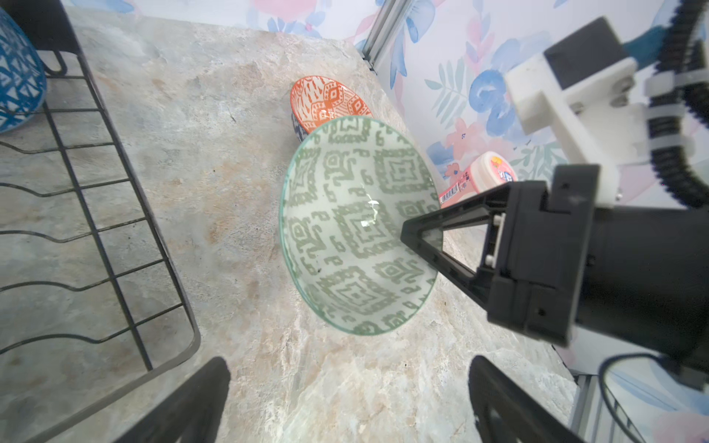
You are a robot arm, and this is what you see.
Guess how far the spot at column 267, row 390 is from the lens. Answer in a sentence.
The spot at column 267, row 390 sits about 0.208 m away.
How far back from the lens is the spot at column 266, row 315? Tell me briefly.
0.231 m.
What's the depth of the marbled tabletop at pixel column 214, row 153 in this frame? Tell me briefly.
Somewhere near 0.274 m.
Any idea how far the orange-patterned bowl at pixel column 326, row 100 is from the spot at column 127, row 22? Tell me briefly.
Around 0.243 m.
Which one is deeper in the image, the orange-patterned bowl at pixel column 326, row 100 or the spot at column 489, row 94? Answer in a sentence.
The spot at column 489, row 94 is further.
